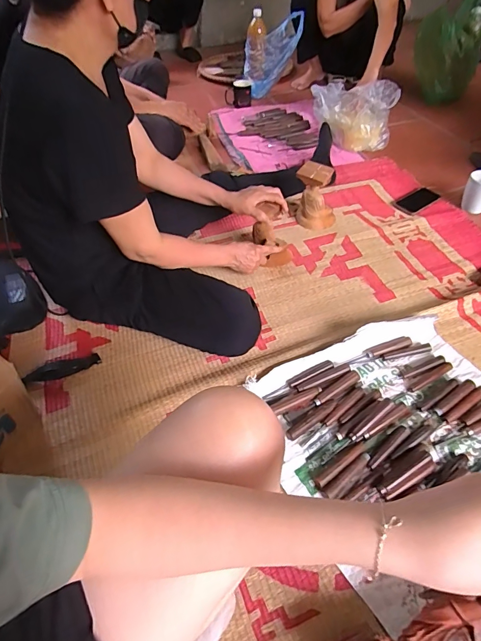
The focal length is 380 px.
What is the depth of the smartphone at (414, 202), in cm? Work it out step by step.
Opposite edges: (393, 204), (440, 196)
Physical size across the view ≈ 15.3 cm
Apparent size = sqrt((440 - 393)^2 + (204 - 196)^2) = 48 px
Depth = focal length * physical size / apparent size = 380 * 15.3 / 48 = 121.1 cm
